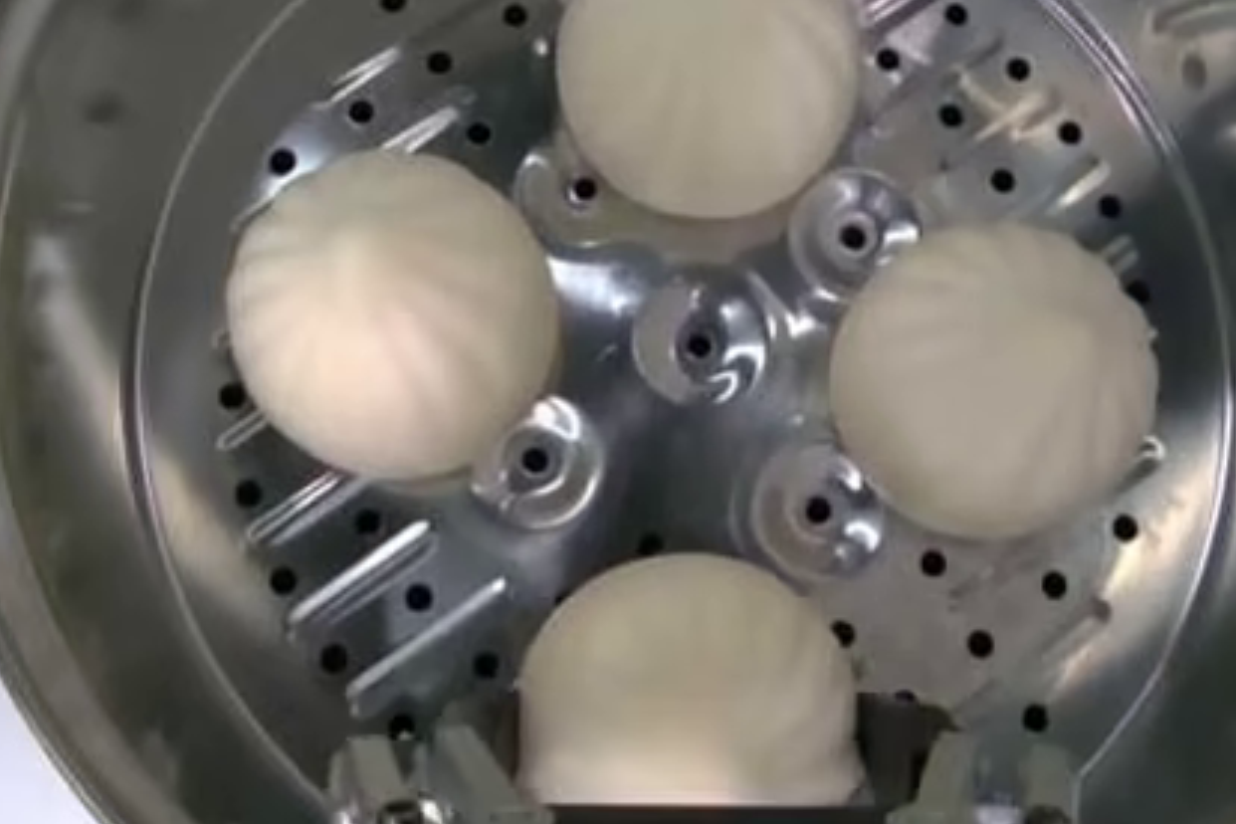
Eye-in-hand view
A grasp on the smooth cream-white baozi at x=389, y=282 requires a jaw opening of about 7 cm.
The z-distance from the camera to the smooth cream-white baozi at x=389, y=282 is 21 cm.
